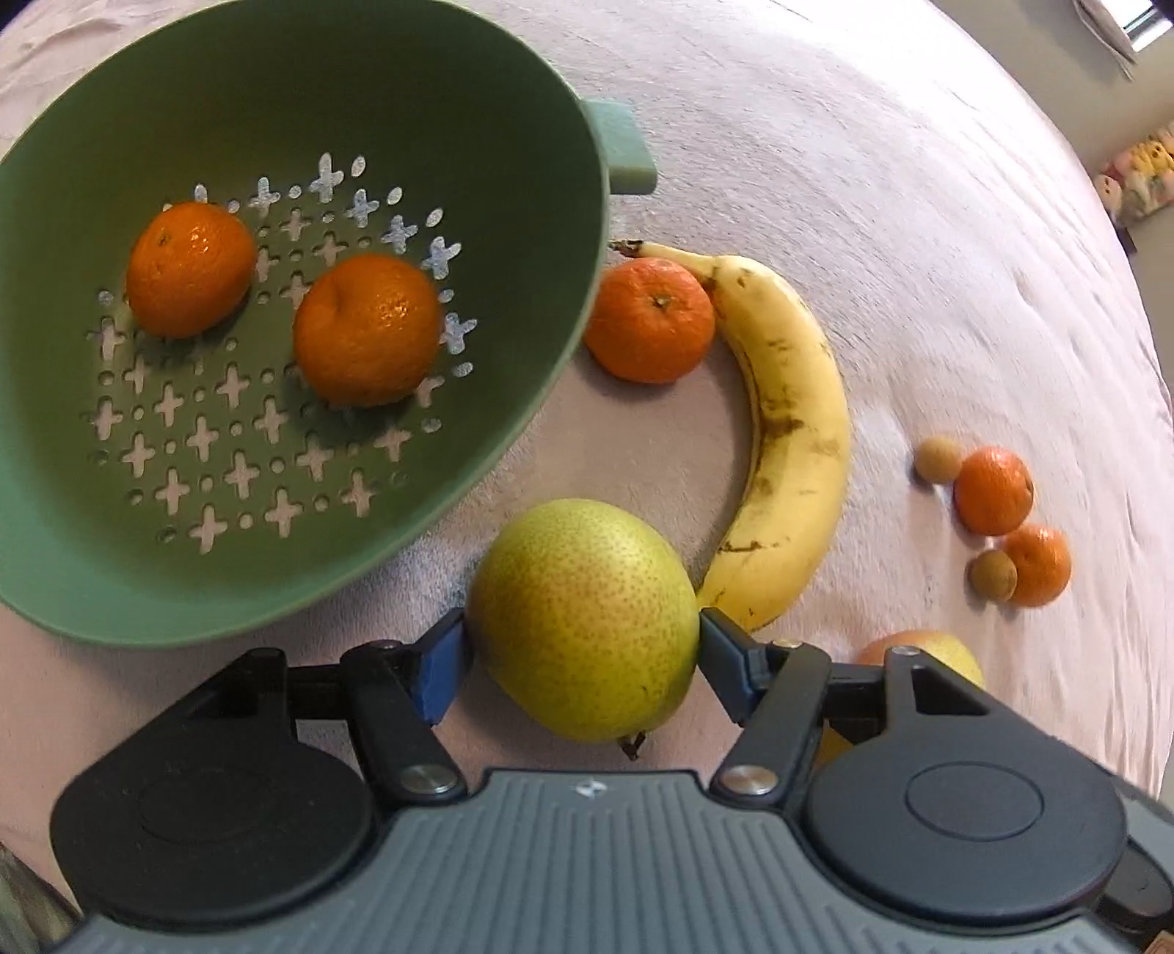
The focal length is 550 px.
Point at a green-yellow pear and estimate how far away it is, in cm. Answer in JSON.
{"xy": [580, 610], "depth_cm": 11.6}
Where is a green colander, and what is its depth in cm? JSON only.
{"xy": [185, 494], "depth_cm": 14.3}
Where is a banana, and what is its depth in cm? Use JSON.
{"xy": [776, 541], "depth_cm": 16.9}
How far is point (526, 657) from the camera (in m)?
0.118
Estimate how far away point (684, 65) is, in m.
0.260
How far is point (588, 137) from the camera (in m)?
0.114
